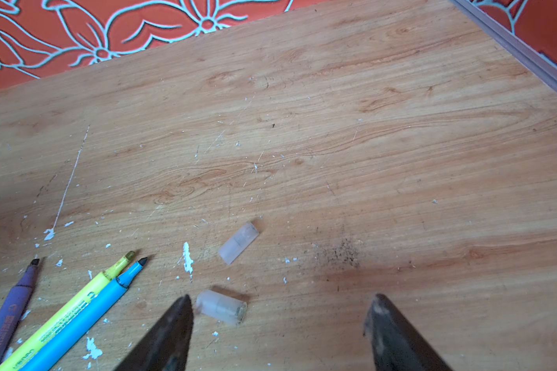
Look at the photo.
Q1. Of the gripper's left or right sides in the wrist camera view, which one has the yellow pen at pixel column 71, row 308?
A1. Left.

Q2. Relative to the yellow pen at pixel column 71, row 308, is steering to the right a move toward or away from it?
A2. Away from.

